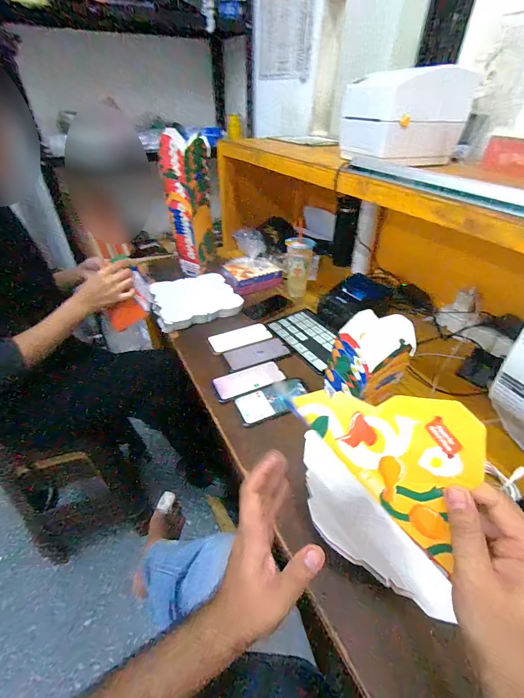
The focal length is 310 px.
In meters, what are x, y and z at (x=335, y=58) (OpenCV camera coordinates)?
(0.269, -1.062, 1.149)

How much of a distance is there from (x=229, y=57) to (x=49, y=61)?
2.507 feet

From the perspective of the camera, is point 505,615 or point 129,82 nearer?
point 505,615

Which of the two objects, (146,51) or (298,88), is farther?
(146,51)

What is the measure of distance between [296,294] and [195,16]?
4.817 ft

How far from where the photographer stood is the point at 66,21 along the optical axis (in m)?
1.209

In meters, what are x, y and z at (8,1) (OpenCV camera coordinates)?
(-0.852, -1.168, 1.056)

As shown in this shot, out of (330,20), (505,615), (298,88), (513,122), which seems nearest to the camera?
(505,615)

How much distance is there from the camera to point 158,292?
3.223 ft

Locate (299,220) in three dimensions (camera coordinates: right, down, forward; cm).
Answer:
(15.6, -52.8, 129.4)

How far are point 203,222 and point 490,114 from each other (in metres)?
0.783

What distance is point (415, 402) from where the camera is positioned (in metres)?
0.271

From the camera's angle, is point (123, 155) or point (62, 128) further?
point (123, 155)

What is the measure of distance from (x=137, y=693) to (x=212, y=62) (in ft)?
7.189

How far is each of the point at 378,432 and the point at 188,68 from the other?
6.583ft

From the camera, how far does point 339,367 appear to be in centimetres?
58.3

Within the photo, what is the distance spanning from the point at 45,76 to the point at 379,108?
4.503ft

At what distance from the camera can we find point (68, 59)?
1.279 m

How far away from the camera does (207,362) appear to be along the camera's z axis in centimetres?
76.7

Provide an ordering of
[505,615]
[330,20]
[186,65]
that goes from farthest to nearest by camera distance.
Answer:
[186,65] > [330,20] > [505,615]

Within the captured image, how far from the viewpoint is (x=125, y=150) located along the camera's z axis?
1657mm

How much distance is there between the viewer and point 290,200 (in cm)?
125.9

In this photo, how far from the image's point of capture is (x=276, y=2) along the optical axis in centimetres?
121.5
